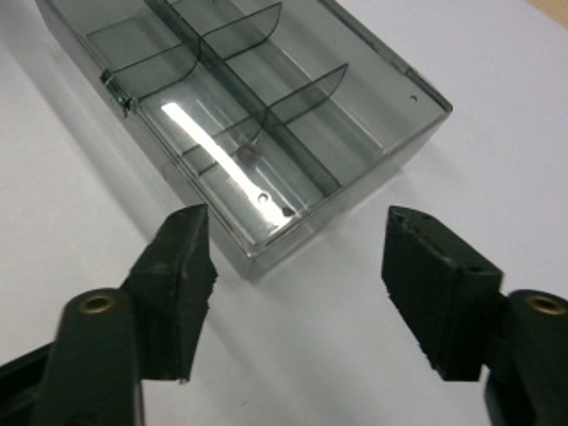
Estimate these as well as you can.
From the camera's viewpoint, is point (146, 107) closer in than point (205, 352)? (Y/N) N
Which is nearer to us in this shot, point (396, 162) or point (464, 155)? point (396, 162)
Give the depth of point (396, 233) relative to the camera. roughly 3.8 inches
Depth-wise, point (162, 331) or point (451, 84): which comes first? point (162, 331)
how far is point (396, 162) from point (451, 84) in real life roughly 4.2 inches
